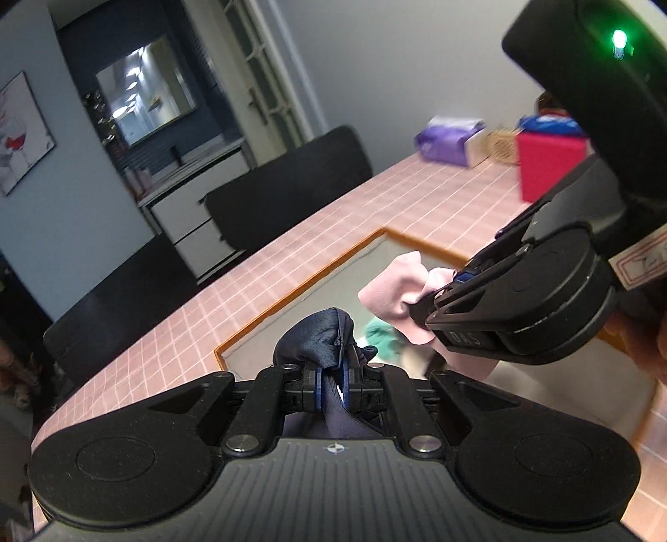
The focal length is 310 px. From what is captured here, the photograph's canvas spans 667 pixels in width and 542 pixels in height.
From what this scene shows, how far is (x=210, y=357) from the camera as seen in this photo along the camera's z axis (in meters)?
0.430

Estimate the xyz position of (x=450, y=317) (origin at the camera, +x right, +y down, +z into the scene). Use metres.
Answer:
(0.046, 0.016, 0.120)

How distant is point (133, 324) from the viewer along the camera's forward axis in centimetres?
56.1

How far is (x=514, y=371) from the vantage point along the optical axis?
259 mm

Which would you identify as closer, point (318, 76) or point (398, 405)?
point (398, 405)

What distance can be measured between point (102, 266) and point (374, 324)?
184.2cm

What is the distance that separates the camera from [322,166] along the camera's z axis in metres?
0.728

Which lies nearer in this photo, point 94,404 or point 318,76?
point 94,404

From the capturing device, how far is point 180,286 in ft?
2.001

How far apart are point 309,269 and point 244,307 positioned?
125 mm

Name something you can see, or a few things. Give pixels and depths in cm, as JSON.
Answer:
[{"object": "pink cloth", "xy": [392, 291], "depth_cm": 20.2}, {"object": "open orange-rimmed box", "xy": [299, 289], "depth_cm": 29.9}, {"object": "dark navy cloth", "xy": [317, 339], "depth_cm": 12.4}]

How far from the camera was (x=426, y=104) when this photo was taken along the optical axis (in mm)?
702

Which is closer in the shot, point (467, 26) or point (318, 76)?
point (467, 26)

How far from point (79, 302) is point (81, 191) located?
126.9 centimetres

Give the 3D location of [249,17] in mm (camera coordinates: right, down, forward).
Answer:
(-430, -1276, 1087)

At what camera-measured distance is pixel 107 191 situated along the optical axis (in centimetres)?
136.8

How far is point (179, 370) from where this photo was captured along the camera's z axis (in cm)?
43.0

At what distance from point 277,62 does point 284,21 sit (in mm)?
182
